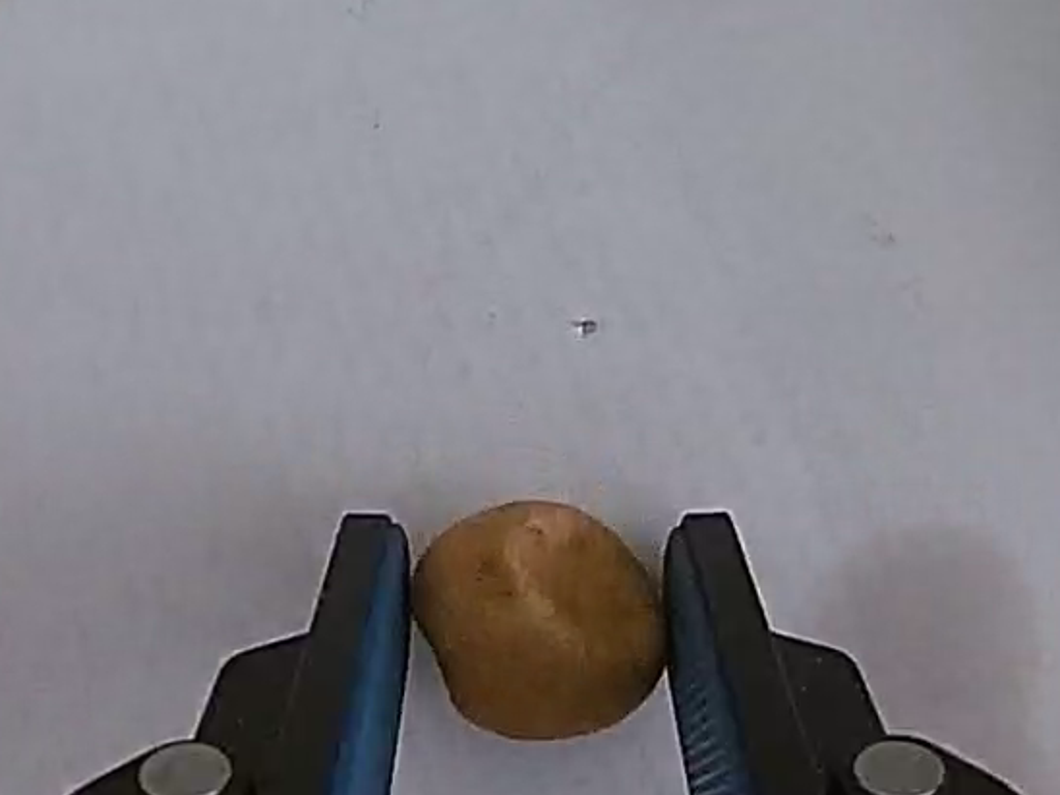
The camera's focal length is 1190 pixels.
**Question:** In this image, is the small brown fruit @ (x=538, y=621) narrower than 40 mm?
**Answer:** yep

**Question:** How far does the camera sit from the small brown fruit @ (x=538, y=621)?
**Answer:** ~110 mm

